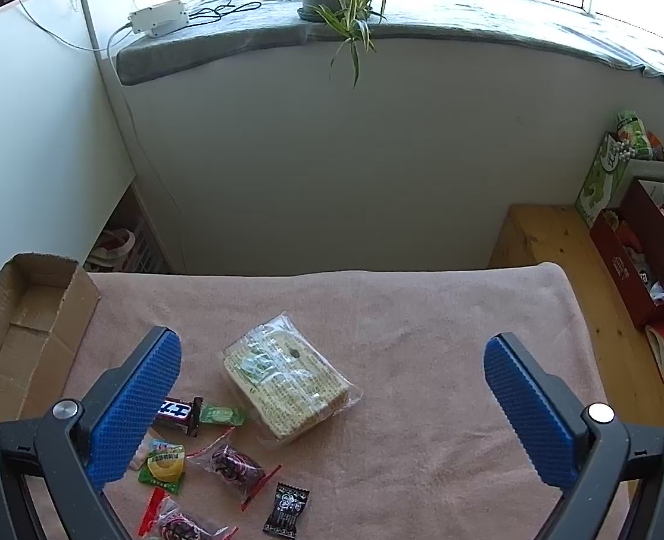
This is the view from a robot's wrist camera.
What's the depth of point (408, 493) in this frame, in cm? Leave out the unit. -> 26.1
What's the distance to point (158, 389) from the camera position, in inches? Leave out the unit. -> 3.6
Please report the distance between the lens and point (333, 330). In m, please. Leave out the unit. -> 0.372
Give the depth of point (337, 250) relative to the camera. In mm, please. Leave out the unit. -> 912
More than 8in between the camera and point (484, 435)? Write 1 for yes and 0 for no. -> 1
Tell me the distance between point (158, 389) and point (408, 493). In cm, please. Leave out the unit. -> 25.5
